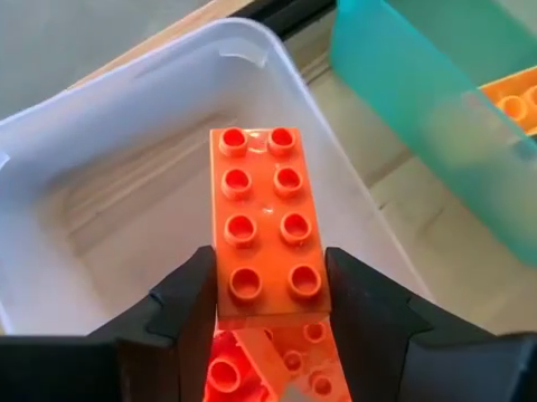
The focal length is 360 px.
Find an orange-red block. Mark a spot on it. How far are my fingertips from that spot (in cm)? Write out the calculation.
Where the fingertips would meet: at (273, 267), depth: about 11.0 cm
Orange-red block: at (273, 289), depth: about 9.7 cm
Ahead = object depth - fingertip depth = 9.7 - 11.0 = -1.3 cm
Right of the fingertips: about -0.1 cm
Down from the fingertips: about 0.4 cm
Straight-line distance = sqrt(ahead^2 + right^2 + down^2) = sqrt((-1.3)^2 + (-0.1)^2 + 0.4^2) = 1.4 cm
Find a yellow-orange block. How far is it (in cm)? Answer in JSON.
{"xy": [536, 98], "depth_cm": 18.2}
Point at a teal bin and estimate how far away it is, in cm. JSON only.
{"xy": [420, 50], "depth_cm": 14.0}
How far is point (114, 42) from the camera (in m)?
0.225
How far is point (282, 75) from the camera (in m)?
0.138
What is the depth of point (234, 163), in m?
0.116
